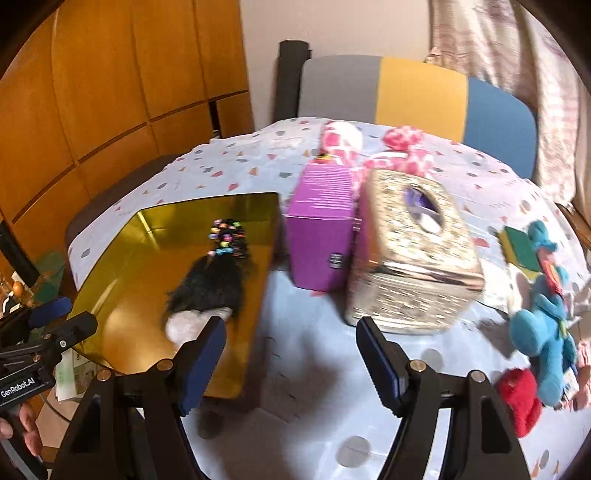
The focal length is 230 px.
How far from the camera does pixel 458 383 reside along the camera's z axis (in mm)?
60

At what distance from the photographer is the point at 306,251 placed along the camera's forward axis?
0.215 meters

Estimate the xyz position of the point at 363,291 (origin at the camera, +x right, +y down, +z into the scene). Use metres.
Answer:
(0.059, 0.027, 0.174)

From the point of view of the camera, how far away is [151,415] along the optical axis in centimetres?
4.5

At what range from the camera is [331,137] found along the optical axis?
31.0 cm

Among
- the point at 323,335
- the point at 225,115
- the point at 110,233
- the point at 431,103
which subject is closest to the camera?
the point at 323,335

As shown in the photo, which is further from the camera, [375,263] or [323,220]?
[323,220]

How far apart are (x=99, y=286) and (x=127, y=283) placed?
2.05 inches

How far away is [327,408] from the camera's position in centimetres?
16.5

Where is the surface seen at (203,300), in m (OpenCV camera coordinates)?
(-0.096, 0.047, 0.236)

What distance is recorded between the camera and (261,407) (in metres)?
0.169

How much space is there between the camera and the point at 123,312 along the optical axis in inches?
9.88

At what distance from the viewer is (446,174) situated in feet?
1.523

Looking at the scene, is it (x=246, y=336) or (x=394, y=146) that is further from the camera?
(x=394, y=146)

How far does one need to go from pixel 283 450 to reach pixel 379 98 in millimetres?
1062

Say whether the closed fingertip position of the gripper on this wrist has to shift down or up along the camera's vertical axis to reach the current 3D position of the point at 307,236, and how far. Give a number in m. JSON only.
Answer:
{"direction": "up", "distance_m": 0.056}

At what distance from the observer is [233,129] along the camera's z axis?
122.0 centimetres

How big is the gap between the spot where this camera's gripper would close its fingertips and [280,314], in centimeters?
11.2

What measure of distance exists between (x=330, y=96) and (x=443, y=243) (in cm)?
96.7

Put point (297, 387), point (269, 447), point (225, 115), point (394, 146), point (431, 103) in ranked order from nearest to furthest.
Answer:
point (269, 447) < point (297, 387) < point (394, 146) < point (431, 103) < point (225, 115)

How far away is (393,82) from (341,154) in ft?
2.366

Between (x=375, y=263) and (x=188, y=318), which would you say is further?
(x=188, y=318)

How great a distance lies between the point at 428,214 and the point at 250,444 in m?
0.259

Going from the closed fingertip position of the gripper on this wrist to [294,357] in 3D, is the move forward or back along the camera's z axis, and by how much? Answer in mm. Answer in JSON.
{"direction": "forward", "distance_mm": 74}

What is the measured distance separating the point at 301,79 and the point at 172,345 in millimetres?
1189

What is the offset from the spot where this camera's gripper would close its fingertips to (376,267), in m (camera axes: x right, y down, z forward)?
(0.061, -0.030, 0.027)

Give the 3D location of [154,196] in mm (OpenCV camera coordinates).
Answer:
(-351, -158, 496)
